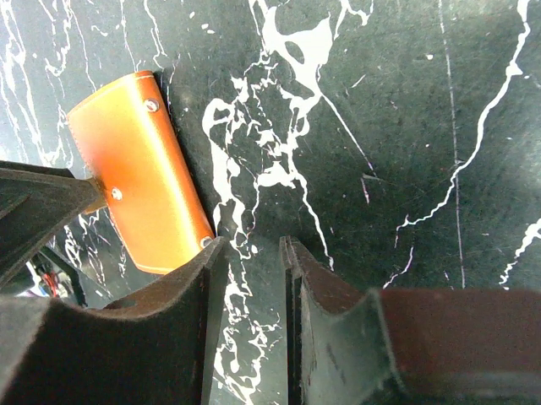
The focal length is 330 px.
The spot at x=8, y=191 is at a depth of 15.1 cm.
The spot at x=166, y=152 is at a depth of 15.9 cm.
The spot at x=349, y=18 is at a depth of 10.1 cm.
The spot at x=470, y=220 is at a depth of 10.4 cm.
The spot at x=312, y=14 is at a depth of 10.6 cm.
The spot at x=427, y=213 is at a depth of 11.1 cm.
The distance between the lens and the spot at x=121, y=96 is 15.3 cm.
